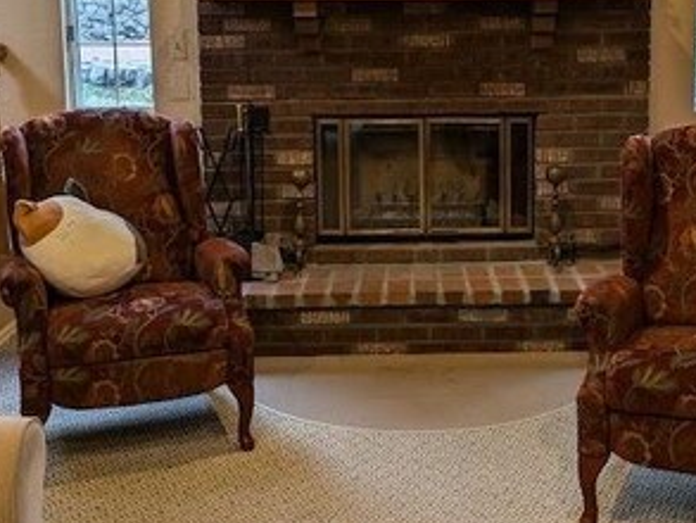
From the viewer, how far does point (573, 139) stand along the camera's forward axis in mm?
4310

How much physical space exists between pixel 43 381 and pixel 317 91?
1806 millimetres

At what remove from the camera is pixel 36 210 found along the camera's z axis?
3136 mm

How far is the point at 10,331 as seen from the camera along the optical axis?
4.40 metres

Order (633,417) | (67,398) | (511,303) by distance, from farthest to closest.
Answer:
(511,303), (67,398), (633,417)

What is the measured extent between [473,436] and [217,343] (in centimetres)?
85

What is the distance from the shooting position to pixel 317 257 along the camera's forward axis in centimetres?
443

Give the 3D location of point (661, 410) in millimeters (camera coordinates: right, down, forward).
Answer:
(785, 370, 2514)

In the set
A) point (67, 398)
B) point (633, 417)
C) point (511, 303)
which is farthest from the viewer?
point (511, 303)

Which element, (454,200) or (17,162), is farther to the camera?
(454,200)

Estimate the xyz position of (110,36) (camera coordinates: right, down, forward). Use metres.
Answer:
(-1.04, -0.99, 4.47)

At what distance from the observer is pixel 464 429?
3.30 metres

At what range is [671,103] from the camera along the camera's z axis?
14.2 feet

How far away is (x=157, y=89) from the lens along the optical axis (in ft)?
14.7

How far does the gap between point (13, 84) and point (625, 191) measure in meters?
2.90

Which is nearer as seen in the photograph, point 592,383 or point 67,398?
point 592,383

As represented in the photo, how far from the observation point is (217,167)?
445cm

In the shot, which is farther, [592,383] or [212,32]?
[212,32]

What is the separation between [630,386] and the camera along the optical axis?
2.52m

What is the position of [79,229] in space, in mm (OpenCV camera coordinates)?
(-807, -105, 3151)

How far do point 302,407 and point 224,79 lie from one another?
1.58m

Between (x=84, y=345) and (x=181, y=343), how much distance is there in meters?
0.27

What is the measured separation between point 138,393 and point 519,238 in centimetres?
196
